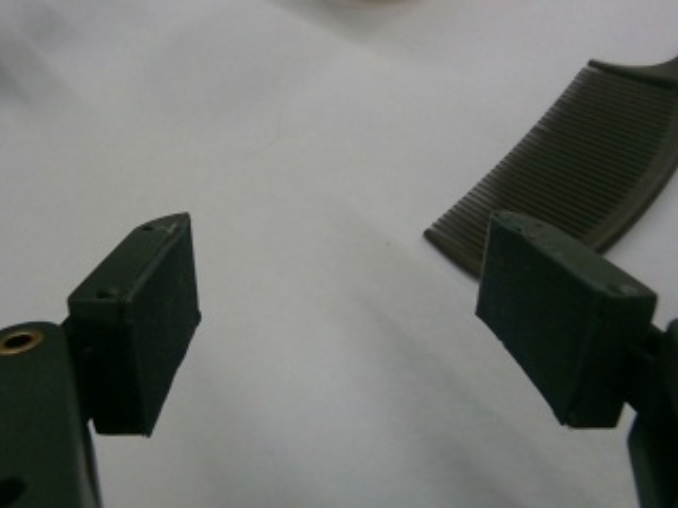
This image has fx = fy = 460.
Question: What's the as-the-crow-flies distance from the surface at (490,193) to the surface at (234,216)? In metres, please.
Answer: 0.106 m or so.

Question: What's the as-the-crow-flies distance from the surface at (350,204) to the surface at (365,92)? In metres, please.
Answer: 0.066 m or so.

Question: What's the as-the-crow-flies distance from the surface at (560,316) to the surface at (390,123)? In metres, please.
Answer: 0.142 m or so.

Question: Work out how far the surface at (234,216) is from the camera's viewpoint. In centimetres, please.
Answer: Approximately 20.0 cm.

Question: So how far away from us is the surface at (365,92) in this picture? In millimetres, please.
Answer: About 221 mm from the camera.

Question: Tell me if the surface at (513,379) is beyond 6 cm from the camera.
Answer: yep

